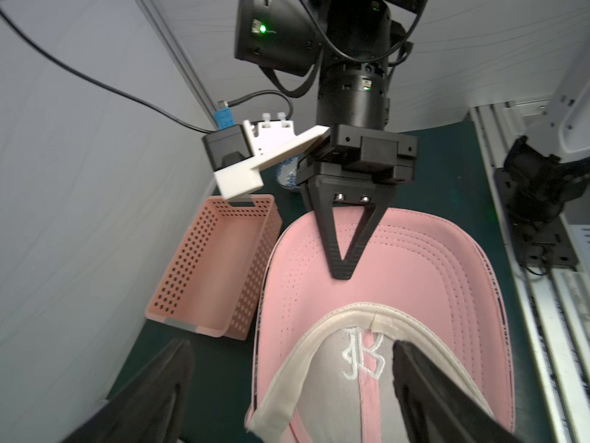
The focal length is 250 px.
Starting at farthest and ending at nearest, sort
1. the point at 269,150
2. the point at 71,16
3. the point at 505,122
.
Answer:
the point at 505,122 > the point at 71,16 > the point at 269,150

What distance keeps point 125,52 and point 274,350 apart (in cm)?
70.9

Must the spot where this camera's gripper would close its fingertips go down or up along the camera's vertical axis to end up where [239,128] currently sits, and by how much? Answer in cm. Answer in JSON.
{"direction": "up", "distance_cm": 10.6}

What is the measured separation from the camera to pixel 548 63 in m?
0.525

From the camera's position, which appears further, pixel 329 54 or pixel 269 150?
pixel 329 54

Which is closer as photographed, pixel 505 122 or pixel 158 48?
pixel 505 122

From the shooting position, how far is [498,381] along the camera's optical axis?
0.514ft

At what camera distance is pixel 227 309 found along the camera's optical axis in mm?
529

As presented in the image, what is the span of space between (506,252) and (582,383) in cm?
17.4

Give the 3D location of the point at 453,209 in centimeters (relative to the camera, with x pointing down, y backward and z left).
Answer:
(-2.2, -49.5, -31.2)

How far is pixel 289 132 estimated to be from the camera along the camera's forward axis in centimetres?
16.8

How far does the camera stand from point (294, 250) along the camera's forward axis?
7.47 inches

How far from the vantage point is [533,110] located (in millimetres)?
559

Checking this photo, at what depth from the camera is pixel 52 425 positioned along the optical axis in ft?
1.486

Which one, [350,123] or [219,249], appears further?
[219,249]

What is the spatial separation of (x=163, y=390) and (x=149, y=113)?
0.711 meters

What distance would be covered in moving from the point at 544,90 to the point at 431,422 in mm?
792

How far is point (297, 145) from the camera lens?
167mm

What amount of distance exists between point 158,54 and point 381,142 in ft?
2.414

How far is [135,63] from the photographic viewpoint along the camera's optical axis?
1.916ft

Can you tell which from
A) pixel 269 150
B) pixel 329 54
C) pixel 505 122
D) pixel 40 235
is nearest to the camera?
pixel 269 150

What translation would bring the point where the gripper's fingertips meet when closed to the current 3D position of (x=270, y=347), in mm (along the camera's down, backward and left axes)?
(33, -76, 15)

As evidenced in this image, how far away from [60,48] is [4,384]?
55.5cm

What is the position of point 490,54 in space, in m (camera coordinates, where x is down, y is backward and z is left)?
(-0.337, -0.532, -0.422)

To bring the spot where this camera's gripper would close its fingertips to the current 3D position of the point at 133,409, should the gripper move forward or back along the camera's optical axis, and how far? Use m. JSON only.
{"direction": "back", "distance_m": 0.031}

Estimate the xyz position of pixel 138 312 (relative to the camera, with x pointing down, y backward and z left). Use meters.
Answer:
(0.205, -0.602, 0.382)

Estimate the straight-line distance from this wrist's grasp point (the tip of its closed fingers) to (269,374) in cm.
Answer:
8.4
